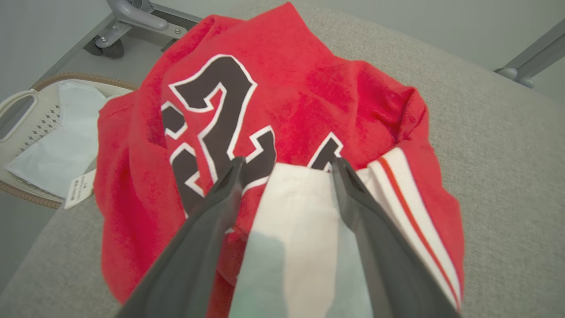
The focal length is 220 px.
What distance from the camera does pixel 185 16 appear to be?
0.66 m

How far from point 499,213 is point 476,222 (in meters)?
0.02

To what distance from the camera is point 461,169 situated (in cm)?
16.1

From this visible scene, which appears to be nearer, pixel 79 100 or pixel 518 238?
pixel 518 238

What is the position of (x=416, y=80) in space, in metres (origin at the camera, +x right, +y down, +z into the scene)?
(0.126, -0.068, 0.201)

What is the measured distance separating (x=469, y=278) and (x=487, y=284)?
0.51 inches

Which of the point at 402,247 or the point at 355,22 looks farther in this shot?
the point at 355,22

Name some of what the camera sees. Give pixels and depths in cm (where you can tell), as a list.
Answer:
- white sleeve (300, 221)
- garment (309, 97): 14.7 cm
- white laundry basket (26, 111)

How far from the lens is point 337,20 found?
248 millimetres

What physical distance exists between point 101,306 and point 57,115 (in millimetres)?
501

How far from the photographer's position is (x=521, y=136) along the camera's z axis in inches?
7.26

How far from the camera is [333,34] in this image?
231 mm

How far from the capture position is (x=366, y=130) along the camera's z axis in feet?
0.47

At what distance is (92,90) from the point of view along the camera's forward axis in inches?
16.70

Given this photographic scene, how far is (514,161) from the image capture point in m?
0.17

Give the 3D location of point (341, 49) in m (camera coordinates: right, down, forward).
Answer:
(0.060, -0.104, 0.217)

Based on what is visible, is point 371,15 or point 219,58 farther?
point 371,15

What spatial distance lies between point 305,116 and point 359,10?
0.47 meters
